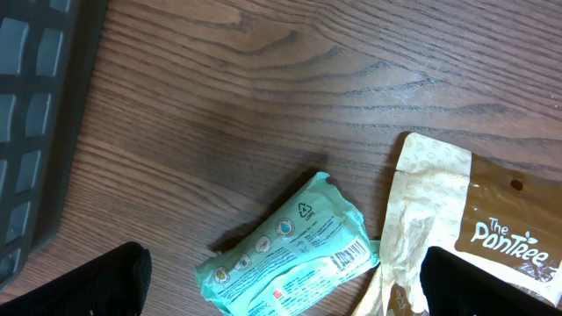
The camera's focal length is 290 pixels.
Should you shift left or right to be lined up with the brown snack bag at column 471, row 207?
right

Need the left-right offset of the teal packet wrt the fingertips. (in millimeters)
right by 19

What is the remaining forward travel for the fingers to reach the teal packet (millimeters)? Digits only.
77

how far ahead of the gripper tips is the brown snack bag along its axis
(in millimeters) Digits only.
72

